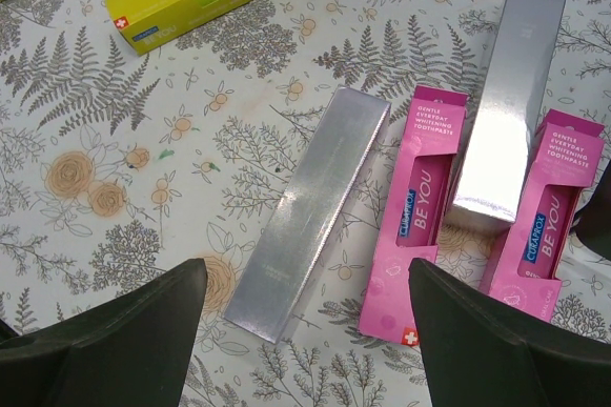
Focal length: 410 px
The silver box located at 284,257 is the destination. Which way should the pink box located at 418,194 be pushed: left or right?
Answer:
Left.
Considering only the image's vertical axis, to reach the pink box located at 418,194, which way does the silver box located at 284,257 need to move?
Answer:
Up.
